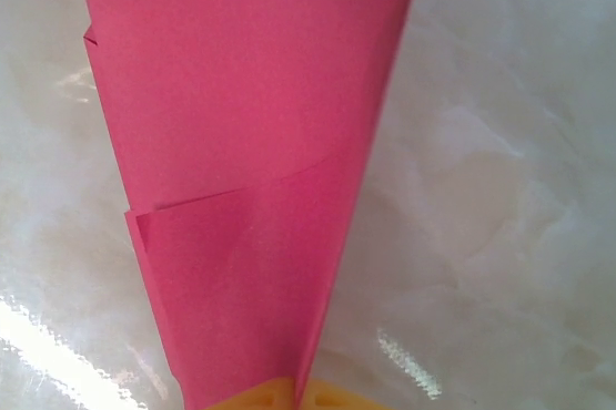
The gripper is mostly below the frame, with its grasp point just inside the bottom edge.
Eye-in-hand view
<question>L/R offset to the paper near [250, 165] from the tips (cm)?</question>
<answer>1.1 cm left</answer>
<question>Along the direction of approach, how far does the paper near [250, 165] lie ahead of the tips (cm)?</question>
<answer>3.1 cm</answer>
